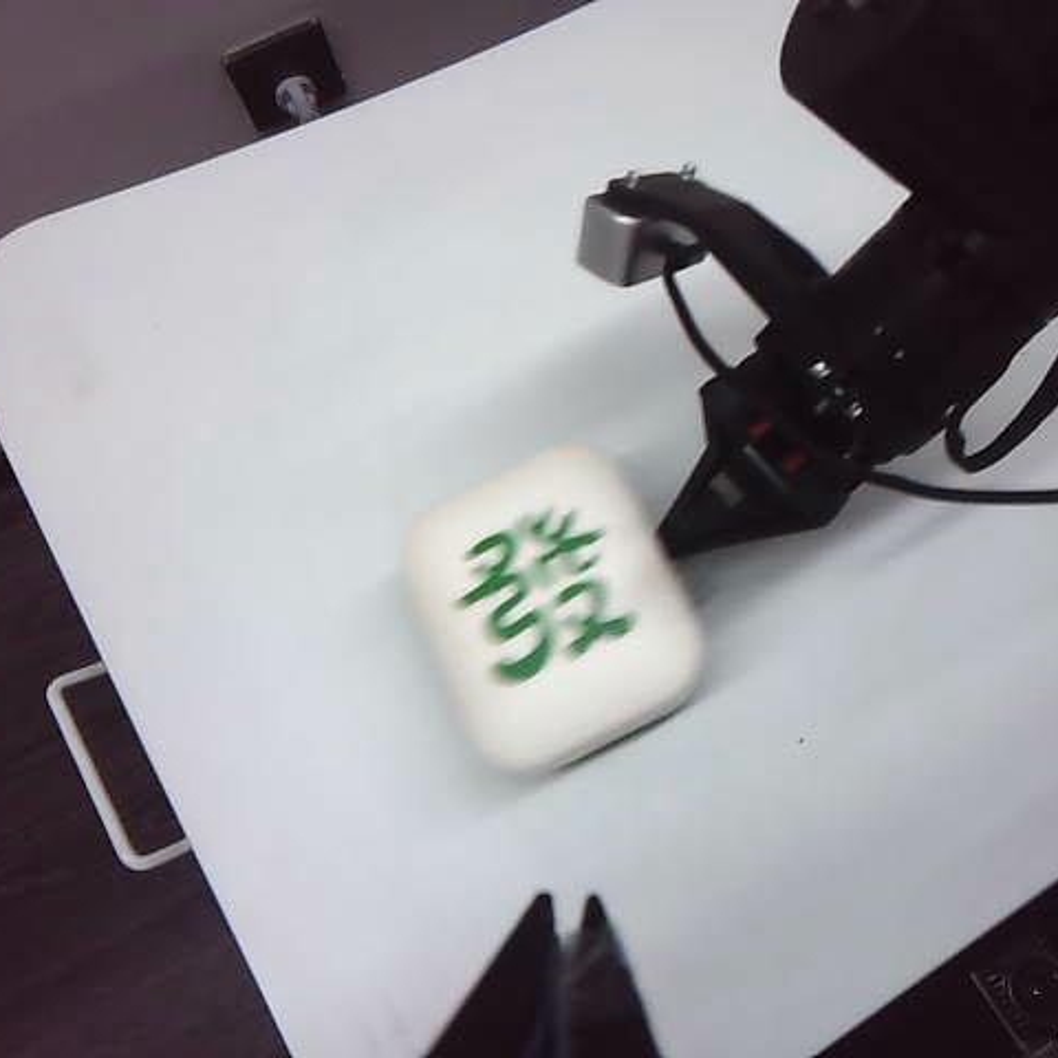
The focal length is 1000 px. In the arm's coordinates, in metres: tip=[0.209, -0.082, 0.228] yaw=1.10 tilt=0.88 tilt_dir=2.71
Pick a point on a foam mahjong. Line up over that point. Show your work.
Foam mahjong: pixel (556, 602)
Going straight down, the gripper lands at: (670, 930)
Offset right in the image: about -0.037 m
Offset up in the image: about 0.101 m
Image right, in the arm's axes = (cos(yaw), sin(yaw)) = (cos(1.10), sin(1.10)) = (0.454, 0.891)
Image up, in the arm's axes = (-sin(yaw), cos(yaw)) = (-0.891, 0.454)
Move = offset right * image right + offset up * image up = -0.037 * (0.454, 0.891) + 0.101 * (-0.891, 0.454) = (-0.107, 0.013) m
Goal = tip + move = (0.209, -0.082) + (-0.107, 0.013) = (0.102, -0.069) m
Distance to move = sqrt((-0.107)^2 + 0.013^2) = 0.108 m
Lined up already (within 0.02 m)? 0.108 >= 0.02, so no
